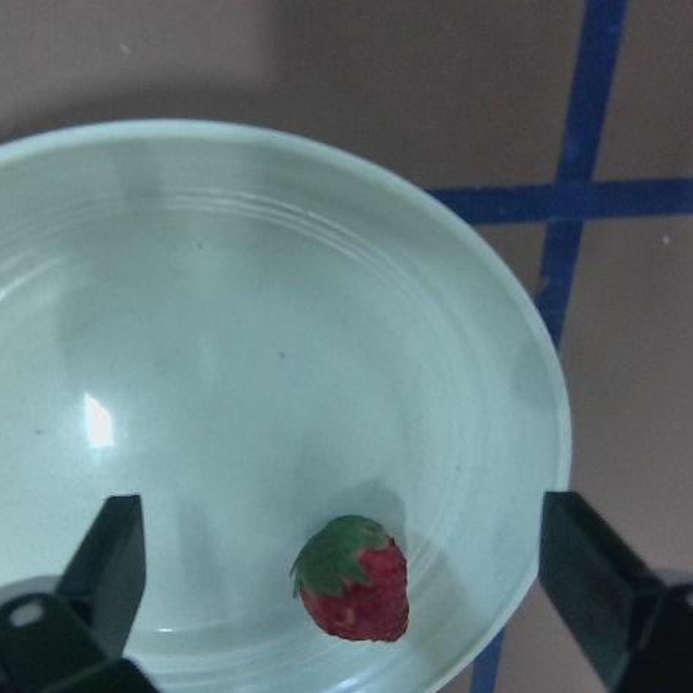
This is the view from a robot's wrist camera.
Prompt: What's the image-vertical offset of the strawberry at (350,568) from the gripper's line in the wrist camera (cm)?
Response: Should be 2.8 cm down.

Prompt: Looking down the gripper's axis, how far ahead of the tips is the strawberry at (350,568) (cm)?
Response: 2.4 cm forward.

Prompt: Need the left-right offset of the strawberry at (350,568) wrt the fingertips. In cm, please.
Response: 0.4 cm to the right, roughly.

